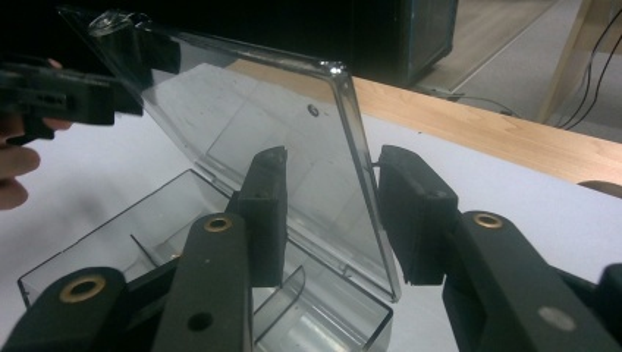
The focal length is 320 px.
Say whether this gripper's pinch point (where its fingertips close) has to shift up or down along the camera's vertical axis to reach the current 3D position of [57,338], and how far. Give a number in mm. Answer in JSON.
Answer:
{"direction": "down", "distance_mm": 17}

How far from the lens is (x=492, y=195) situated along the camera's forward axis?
0.242m

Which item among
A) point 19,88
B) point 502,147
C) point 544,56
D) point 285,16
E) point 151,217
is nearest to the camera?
point 19,88

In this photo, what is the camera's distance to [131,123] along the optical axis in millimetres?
414

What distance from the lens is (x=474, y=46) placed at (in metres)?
2.017

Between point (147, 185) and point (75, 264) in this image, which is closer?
point (75, 264)

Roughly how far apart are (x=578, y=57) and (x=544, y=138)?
1.247 metres

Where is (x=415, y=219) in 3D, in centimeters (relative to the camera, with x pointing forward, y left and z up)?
(7.6, -2.5, -1.0)

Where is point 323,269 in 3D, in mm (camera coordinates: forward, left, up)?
(172, -7, -50)

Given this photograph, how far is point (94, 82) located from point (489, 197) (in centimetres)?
27.6

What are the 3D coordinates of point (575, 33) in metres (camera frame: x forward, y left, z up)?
(1.094, -0.916, 0.493)

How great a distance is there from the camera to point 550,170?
0.919 feet

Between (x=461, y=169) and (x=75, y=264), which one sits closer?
(x=75, y=264)

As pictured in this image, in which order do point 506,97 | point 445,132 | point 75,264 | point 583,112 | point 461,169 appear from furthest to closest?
point 506,97 → point 583,112 → point 445,132 → point 461,169 → point 75,264

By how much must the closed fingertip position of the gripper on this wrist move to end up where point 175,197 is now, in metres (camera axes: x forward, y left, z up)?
(0.130, 0.112, -0.010)

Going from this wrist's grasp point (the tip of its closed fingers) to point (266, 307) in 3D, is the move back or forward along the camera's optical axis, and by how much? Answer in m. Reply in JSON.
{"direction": "forward", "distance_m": 0.078}

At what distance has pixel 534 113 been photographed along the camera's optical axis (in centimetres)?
141.4

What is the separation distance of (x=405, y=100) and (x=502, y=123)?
113mm

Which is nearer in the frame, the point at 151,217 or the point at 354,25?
the point at 151,217

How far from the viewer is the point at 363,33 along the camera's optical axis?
143.5 centimetres

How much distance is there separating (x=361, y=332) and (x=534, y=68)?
205.1 centimetres

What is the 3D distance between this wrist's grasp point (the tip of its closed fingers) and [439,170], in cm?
18.7

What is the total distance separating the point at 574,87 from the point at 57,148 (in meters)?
1.758

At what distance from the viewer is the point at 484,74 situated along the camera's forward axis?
5.687 feet

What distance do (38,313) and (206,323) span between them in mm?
27

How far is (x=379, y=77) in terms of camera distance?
5.114 feet

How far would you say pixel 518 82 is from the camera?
5.314 feet
